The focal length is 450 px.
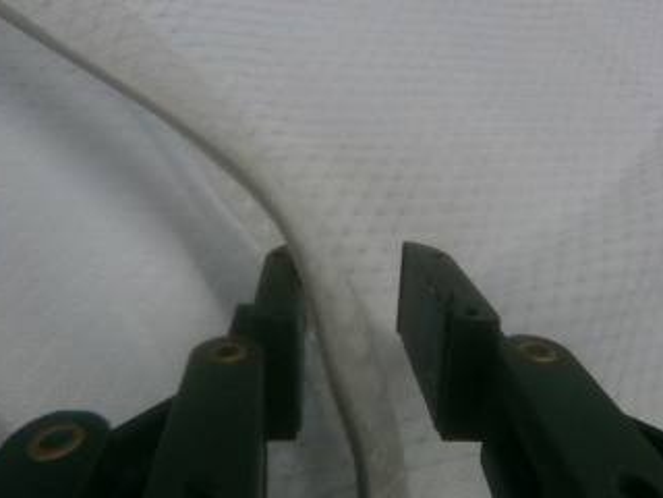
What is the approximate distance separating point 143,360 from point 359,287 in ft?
0.162

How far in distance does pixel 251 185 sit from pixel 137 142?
2.9 centimetres

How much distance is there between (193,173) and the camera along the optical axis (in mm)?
105

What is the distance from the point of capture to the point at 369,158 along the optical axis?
0.148 m

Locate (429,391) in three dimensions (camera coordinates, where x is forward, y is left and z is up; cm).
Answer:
(7.9, -1.7, -2.5)

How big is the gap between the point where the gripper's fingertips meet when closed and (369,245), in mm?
10

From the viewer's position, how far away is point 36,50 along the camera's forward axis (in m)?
0.106

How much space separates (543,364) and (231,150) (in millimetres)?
82

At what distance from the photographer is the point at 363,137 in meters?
0.150

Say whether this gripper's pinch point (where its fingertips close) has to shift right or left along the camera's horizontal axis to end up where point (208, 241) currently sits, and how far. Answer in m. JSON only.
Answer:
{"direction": "left", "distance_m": 0.031}

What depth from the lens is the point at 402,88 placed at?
16.1 centimetres

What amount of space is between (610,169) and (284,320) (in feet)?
0.516

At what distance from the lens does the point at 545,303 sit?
0.455 feet

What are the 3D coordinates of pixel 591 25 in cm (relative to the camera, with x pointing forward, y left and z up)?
(20.0, -11.3, 9.7)

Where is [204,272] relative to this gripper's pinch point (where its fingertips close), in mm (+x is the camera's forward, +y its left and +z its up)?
(-16, 32, 1)

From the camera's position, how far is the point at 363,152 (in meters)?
0.148

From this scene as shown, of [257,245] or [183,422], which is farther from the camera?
[257,245]

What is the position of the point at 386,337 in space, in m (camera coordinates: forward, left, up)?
(0.102, -0.012, -0.020)

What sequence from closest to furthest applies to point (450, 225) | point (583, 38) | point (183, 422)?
point (183, 422) → point (450, 225) → point (583, 38)

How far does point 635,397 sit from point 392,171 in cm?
9.7

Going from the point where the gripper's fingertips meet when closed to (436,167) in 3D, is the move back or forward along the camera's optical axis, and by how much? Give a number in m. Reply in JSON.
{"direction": "forward", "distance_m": 0.041}

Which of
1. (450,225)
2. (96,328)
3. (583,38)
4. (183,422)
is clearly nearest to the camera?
(183,422)

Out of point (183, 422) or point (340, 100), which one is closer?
point (183, 422)

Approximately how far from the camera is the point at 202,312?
9.4cm

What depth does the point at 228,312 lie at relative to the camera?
0.096 m

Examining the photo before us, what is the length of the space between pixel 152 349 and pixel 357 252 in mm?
52
